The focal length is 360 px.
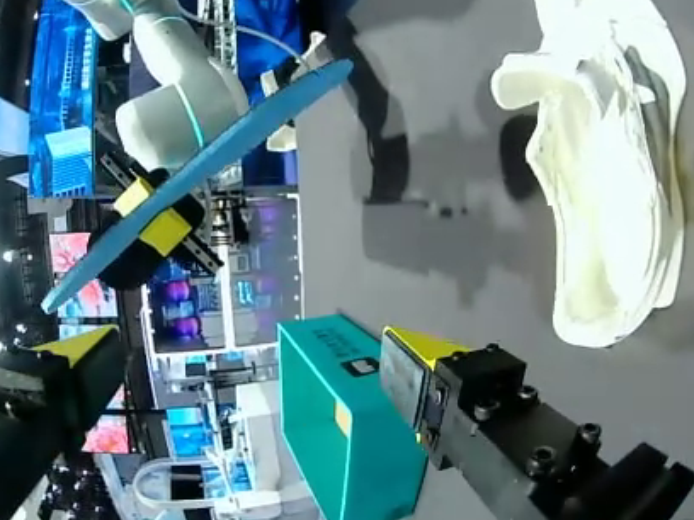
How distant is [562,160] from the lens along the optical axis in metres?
0.19

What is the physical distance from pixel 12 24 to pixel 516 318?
7.05 metres

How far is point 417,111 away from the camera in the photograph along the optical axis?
1.515 ft

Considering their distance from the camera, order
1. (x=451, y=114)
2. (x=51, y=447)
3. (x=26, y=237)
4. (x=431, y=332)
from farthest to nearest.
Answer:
(x=26, y=237) → (x=431, y=332) → (x=451, y=114) → (x=51, y=447)

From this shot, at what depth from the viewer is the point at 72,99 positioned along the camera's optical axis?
65.53 inches

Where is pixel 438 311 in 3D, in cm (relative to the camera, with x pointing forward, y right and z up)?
(48.0, 12.5, -7.2)

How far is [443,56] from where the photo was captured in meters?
0.39

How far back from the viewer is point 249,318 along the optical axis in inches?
231.14

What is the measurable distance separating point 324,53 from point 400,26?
0.31 meters

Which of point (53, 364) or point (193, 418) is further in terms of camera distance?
point (193, 418)

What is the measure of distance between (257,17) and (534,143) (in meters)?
2.55

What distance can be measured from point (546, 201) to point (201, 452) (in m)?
7.40

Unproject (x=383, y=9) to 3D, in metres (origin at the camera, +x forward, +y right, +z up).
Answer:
(0.467, 0.078, 0.385)

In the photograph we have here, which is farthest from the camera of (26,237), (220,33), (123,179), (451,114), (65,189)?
(26,237)

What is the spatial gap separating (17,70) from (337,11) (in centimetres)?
561.1

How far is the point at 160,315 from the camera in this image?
18.957 ft

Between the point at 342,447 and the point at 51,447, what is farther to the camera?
the point at 342,447

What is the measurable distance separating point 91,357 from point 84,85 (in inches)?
100.57

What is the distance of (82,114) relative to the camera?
1722mm

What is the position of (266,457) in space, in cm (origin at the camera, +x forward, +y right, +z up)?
(475.4, -102.6, -302.5)

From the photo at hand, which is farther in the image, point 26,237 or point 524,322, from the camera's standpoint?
point 26,237

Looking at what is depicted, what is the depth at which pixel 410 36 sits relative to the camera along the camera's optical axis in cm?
43.2

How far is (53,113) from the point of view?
63.87 inches
